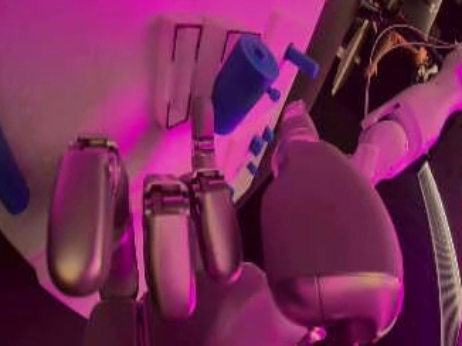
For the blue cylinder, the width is 1.2in.
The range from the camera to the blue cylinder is 4.5in.
